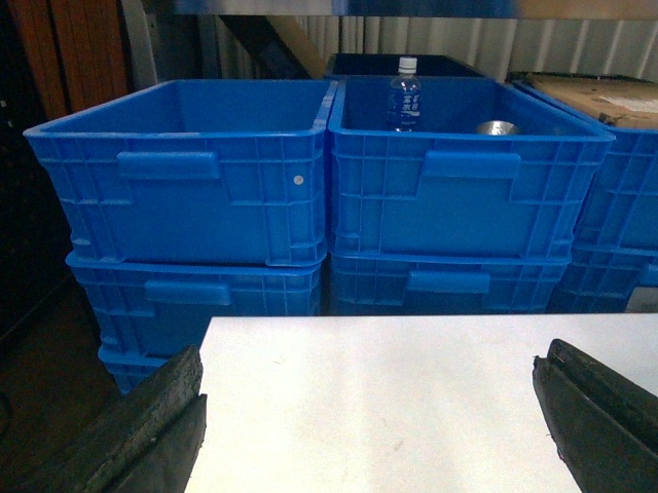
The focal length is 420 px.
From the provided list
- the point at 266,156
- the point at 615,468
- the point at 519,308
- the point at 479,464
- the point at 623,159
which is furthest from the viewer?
the point at 519,308

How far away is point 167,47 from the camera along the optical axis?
0.781m

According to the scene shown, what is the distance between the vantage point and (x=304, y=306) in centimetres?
52.1

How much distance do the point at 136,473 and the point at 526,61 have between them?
2.204 metres

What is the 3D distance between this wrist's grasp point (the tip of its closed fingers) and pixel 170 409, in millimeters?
46

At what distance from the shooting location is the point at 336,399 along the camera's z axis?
40.1 centimetres

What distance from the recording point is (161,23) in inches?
30.45

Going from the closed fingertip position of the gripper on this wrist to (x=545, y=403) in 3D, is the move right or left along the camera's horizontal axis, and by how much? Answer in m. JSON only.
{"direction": "right", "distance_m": 0.042}

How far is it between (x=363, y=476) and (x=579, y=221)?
16.90 inches

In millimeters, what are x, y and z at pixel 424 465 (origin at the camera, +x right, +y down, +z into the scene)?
(71, 171, 340)

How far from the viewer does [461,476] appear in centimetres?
33.3

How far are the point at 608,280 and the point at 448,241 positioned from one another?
9.92 inches

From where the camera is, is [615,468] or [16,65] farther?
[16,65]

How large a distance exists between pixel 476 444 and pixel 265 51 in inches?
46.13

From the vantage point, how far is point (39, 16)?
2.596 feet

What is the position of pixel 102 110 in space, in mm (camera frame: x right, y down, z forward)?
(-295, -185, 522)

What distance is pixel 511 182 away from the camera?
470mm

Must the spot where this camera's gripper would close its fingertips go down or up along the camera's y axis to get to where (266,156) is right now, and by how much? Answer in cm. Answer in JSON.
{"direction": "up", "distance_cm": 12.6}

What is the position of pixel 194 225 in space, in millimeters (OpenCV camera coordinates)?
(-161, -36, 472)

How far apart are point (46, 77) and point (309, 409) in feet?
2.893

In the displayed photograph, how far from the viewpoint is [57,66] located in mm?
827

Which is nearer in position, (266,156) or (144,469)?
(144,469)

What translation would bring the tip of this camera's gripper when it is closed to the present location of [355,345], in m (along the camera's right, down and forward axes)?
(0.011, 0.076, 0.363)

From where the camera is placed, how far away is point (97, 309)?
0.547 meters

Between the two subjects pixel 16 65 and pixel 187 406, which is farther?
pixel 16 65

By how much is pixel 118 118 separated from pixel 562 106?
2.050 ft

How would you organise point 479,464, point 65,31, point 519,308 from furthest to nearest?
point 65,31 → point 519,308 → point 479,464
